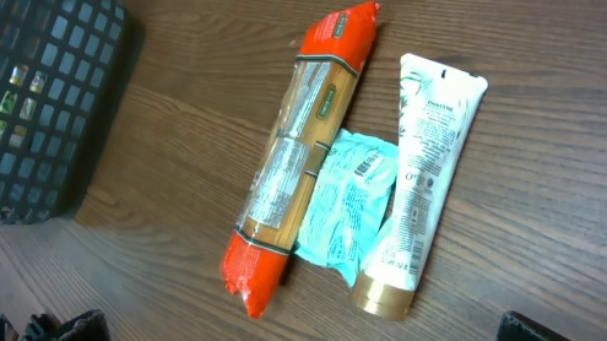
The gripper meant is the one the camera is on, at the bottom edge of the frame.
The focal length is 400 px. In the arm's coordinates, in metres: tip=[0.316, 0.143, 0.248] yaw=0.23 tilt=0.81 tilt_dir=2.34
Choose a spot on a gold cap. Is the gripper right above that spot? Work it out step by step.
Gold cap: pixel (379, 298)
Going straight down, the gripper lands at: (455, 299)
Gap right in the image ≈ -0.048 m
Gap up in the image ≈ 0.001 m
Image right, in the arm's axes = (cos(yaw), sin(yaw)) = (cos(0.23), sin(0.23)) = (0.974, 0.228)
Image up, in the arm's axes = (-sin(yaw), cos(yaw)) = (-0.228, 0.974)
Move = gap right × image right + gap up × image up = -0.048 × (0.974, 0.228) + 0.001 × (-0.228, 0.974) = (-0.047, -0.010) m
Goal = tip + move = (0.316, 0.143) + (-0.047, -0.010) = (0.269, 0.133) m
Distance to move = √((-0.047)² + (-0.010)²) = 0.048 m
Lined up (within 0.02 m)? 0.048 ≥ 0.02, so no
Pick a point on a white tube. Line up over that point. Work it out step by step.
White tube: pixel (442, 92)
Going straight down, the gripper lands at: (455, 299)
Gap right in the image ≈ 0.010 m, after correcting for the viewing angle (in raw pixels, the point is left of the landing spot)
Gap up in the image ≈ 0.159 m
Image right, in the arm's axes = (cos(yaw), sin(yaw)) = (cos(0.23), sin(0.23)) = (0.974, 0.228)
Image up, in the arm's axes = (-sin(yaw), cos(yaw)) = (-0.228, 0.974)
Move = gap right × image right + gap up × image up = 0.010 × (0.974, 0.228) + 0.159 × (-0.228, 0.974) = (-0.027, 0.157) m
Goal = tip + move = (0.316, 0.143) + (-0.027, 0.157) = (0.289, 0.300) m
Distance to move = √((-0.027)² + 0.157²) = 0.159 m
Already lined up (within 0.02 m)? 0.159 ≥ 0.02, so no
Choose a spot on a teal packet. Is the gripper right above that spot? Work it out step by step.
Teal packet: pixel (357, 176)
Going straight down, the gripper lands at: (455, 299)
Gap right in the image ≈ -0.068 m
Gap up in the image ≈ 0.104 m
Image right, in the arm's axes = (cos(yaw), sin(yaw)) = (cos(0.23), sin(0.23)) = (0.974, 0.228)
Image up, in the arm's axes = (-sin(yaw), cos(yaw)) = (-0.228, 0.974)
Move = gap right × image right + gap up × image up = -0.068 × (0.974, 0.228) + 0.104 × (-0.228, 0.974) = (-0.090, 0.086) m
Goal = tip + move = (0.316, 0.143) + (-0.090, 0.086) = (0.226, 0.229) m
Distance to move = √((-0.090)² + 0.086²) = 0.124 m
Lined up (within 0.02 m)? 0.124 ≥ 0.02, so no
